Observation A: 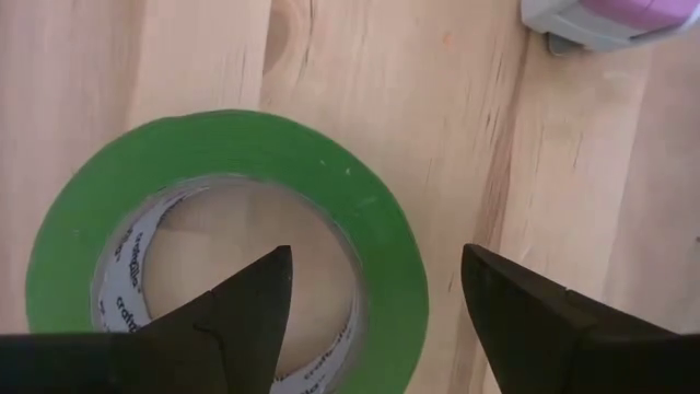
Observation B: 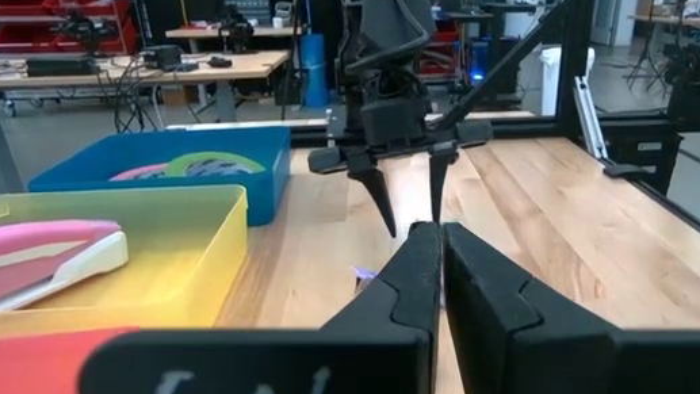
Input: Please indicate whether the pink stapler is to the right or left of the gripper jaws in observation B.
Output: Left
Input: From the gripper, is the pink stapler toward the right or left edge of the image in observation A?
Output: Right
